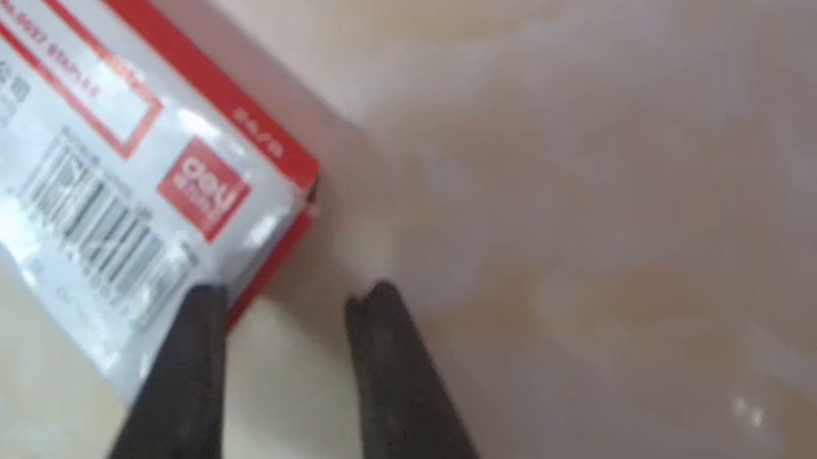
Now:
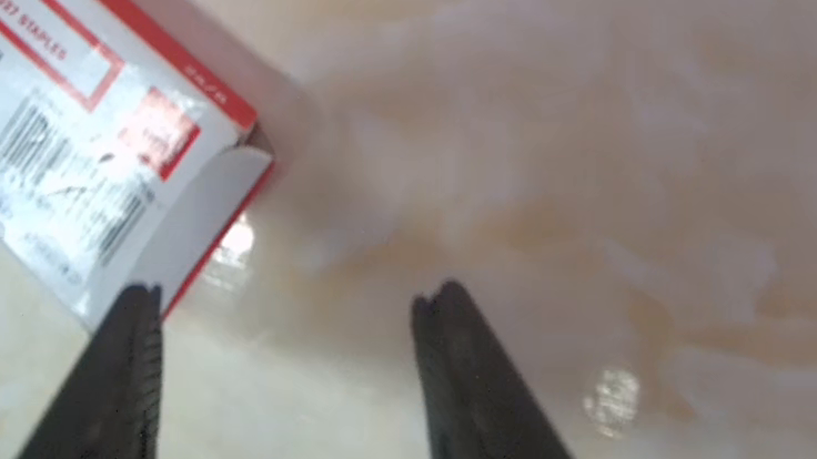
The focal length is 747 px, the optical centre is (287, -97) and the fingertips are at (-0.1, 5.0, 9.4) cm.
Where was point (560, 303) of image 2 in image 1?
[685, 395]
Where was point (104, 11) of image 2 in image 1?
[140, 42]
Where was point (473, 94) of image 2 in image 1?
[574, 133]
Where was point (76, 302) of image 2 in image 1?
[102, 359]
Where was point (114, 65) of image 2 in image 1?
[152, 108]
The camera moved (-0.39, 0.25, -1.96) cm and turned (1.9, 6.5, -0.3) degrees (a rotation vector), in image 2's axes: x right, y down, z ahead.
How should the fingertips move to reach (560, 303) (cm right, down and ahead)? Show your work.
Same point in image 1: (685, 395)
Lens distortion: small
With the camera's turn undone = (685, 395) rotated by (-1.9, -6.5, 0.3) degrees = (587, 406)
Shift in y = 406 - 303 = 103 px
Pixels from centre = 406 - (-97) = 503 px
Depth = (focal length × move down - pixels from centre × move ahead) / shift = (747 × 0.25 - 503 × (-1.96)) / 103 = (186.75 - (-985.88)) / 103 = 1172.63 / 103 = 11.4 cm
Right of the camera ≈ 4.2 cm
Down from the camera ≈ 5.7 cm
Offset = (right, down, depth) - fingertips = (4.2, 5.7, 11.4) - (-0.1, 5.0, 9.4) = (4.3, 0.7, 2.0) cm
Would closing now pinch that exact spot? maybe
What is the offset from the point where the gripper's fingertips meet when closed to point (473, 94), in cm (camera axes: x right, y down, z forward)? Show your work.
Same point in image 1: (574, 133)
Lens distortion: small
With the camera's turn undone = (574, 133) rotated by (-1.9, -6.5, 0.3) degrees = (482, 153)
Shift in y = 153 - 94 = 59 px
Pixels from centre = 153 - (-97) = 250 px
Depth = (focal length × move down - pixels from centre × move ahead) / shift = (747 × 0.25 - 250 × (-1.96)) / 59 = (186.75 - (-490)) / 59 = 676.75 / 59 = 11.5 cm
Right of the camera = (x - centre x) × depth / focal length = (473 - 287) × 11.5 / 747 = 2.9 cm
Down from the camera = (y - centre y) × depth / focal length = (94 - (-97)) × 11.5 / 747 = 2.9 cm
Offset = (right, down, depth) - fingertips = (2.9, 2.9, 11.5) - (-0.1, 5.0, 9.4) = (3.0, -2.1, 2.1) cm
Would closing now pinch that exact spot? no
